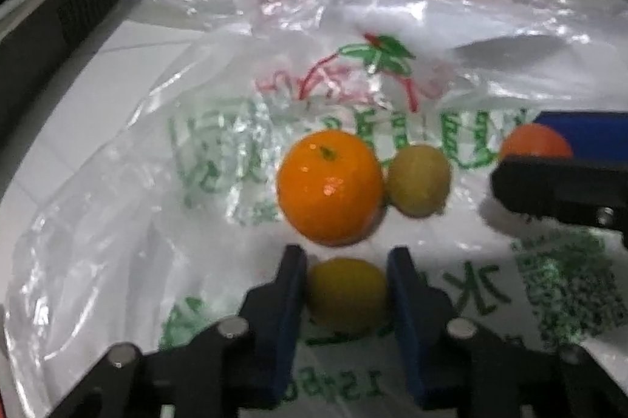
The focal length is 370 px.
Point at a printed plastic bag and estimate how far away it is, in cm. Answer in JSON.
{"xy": [237, 162], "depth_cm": 15.6}
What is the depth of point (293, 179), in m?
0.125
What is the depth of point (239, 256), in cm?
13.8
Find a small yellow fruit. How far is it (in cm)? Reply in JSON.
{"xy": [348, 294], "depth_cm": 10.4}
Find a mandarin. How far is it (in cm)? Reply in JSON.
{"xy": [330, 187], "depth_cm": 12.1}
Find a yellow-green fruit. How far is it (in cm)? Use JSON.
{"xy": [418, 181], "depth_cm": 13.1}
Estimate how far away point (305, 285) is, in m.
0.110
